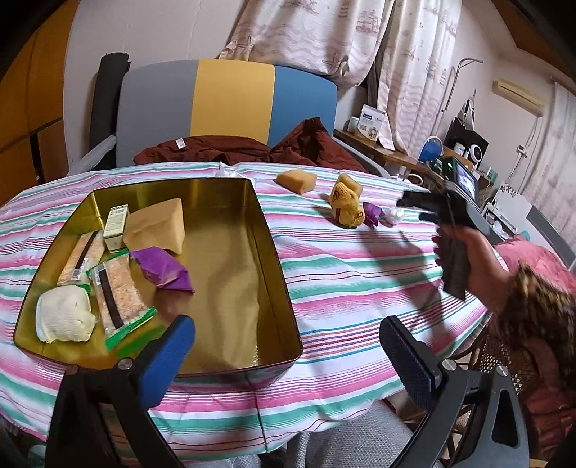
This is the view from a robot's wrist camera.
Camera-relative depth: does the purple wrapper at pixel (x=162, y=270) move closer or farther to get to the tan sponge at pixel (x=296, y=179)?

farther

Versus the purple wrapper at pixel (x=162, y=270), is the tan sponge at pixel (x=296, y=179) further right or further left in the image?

right

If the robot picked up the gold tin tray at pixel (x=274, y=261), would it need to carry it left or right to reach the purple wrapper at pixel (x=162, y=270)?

left

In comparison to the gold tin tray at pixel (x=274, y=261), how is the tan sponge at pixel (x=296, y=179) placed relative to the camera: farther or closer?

farther

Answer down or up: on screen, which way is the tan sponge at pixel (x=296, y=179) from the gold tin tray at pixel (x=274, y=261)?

up

